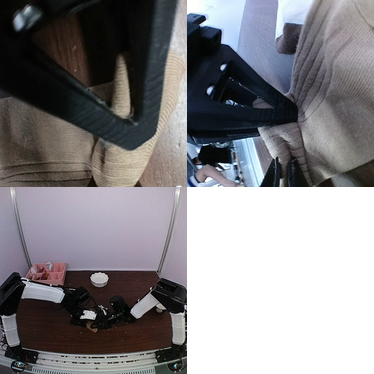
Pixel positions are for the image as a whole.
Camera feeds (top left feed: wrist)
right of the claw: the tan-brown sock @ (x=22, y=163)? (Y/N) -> N
